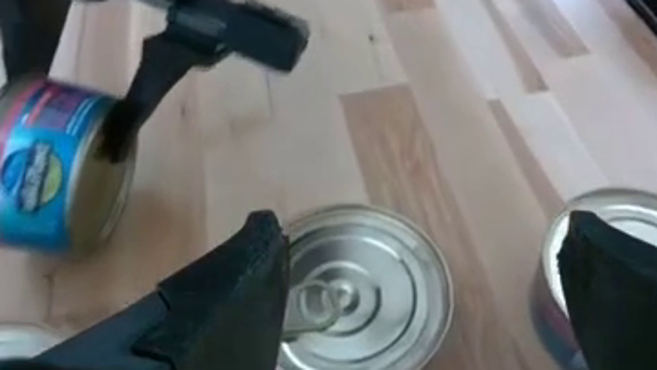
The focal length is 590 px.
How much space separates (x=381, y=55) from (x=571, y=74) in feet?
0.421

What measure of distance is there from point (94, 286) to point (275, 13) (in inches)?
6.39

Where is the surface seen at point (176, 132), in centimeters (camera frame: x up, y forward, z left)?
(3.2, 36.4, 9.1)

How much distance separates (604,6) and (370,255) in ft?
0.985

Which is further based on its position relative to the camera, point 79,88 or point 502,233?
point 502,233

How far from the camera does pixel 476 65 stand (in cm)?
39.0

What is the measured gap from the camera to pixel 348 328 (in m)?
0.242

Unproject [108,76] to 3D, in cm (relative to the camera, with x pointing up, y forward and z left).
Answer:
(7.2, 39.6, 14.4)

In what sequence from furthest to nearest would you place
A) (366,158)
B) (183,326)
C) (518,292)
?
(366,158) → (518,292) → (183,326)

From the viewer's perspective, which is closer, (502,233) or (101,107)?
(101,107)

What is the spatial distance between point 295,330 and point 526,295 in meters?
0.120

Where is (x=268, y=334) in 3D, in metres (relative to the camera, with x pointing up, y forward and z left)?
(-0.023, 0.093, 0.009)

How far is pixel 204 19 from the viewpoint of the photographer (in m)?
0.251

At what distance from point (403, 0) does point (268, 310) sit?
0.383 meters

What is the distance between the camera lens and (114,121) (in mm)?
273

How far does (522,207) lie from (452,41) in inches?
5.68

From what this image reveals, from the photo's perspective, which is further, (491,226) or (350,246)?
(491,226)

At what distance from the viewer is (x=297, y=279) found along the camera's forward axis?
0.256m

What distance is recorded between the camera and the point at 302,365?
23.2 cm

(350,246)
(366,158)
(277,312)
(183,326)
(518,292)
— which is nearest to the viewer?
(183,326)

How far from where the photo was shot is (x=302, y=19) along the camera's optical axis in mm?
426

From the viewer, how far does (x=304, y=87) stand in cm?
38.3

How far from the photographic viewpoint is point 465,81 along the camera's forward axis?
0.382 meters
